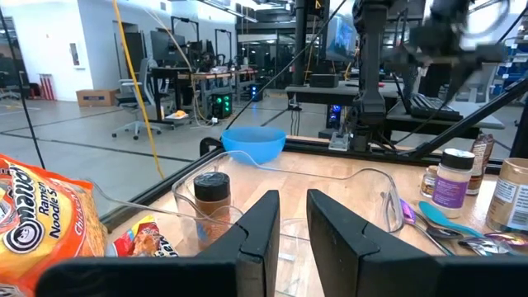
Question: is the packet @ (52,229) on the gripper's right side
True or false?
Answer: False

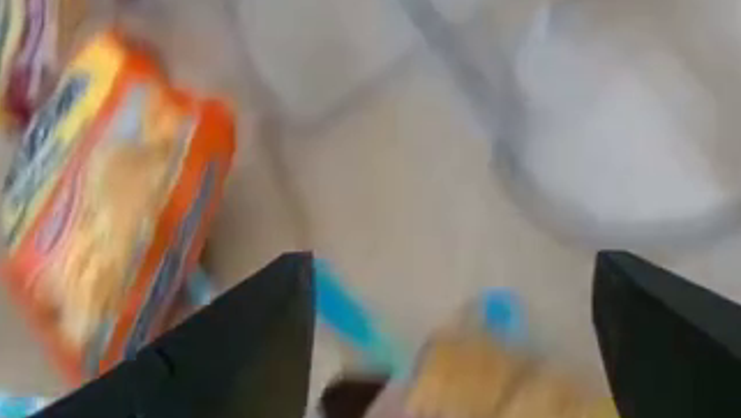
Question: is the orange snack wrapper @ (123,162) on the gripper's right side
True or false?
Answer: False

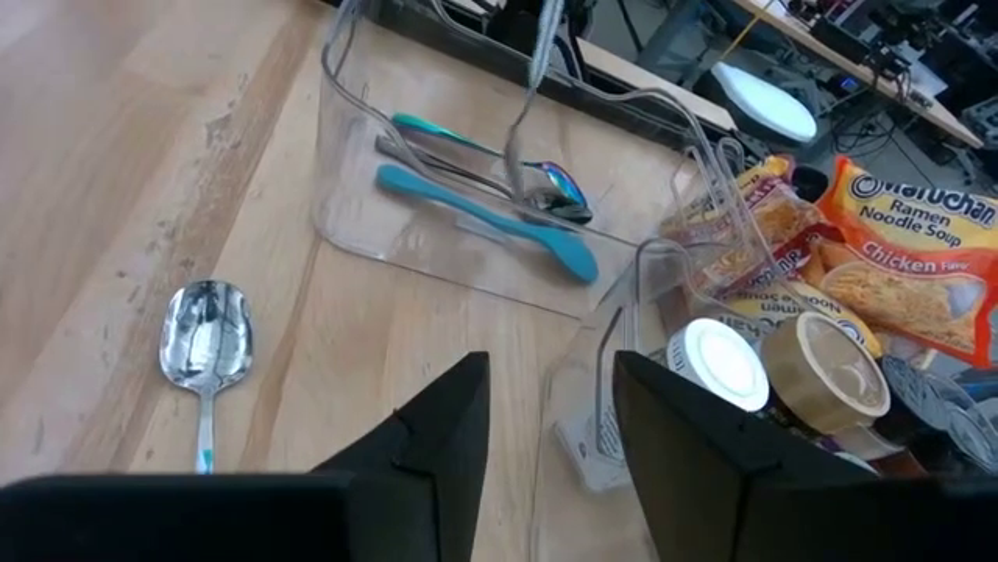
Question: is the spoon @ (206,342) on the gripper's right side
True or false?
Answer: False

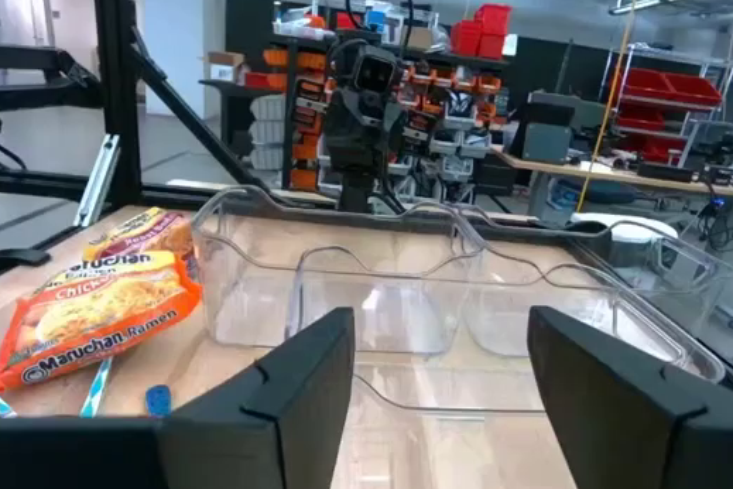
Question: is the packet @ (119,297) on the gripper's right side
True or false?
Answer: False

